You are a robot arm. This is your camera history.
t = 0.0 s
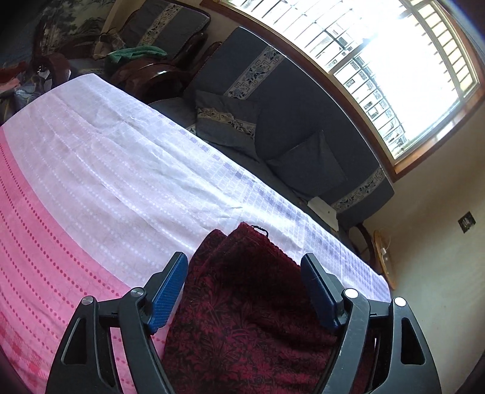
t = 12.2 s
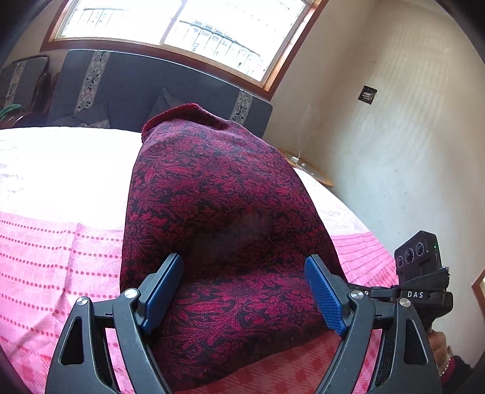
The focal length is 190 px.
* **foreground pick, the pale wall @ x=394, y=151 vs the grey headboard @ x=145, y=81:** The grey headboard.
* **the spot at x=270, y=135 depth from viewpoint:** 162.5 cm.
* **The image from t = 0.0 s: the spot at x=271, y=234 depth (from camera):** 30.7 cm.
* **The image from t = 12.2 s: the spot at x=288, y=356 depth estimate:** 13.8 cm.
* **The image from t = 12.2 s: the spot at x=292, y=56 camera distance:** 119.0 cm.
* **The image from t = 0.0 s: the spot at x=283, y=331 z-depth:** 15.8 cm.
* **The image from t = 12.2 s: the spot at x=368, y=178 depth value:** 133.2 cm.
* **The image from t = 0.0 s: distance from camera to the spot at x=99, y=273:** 13.1 cm.
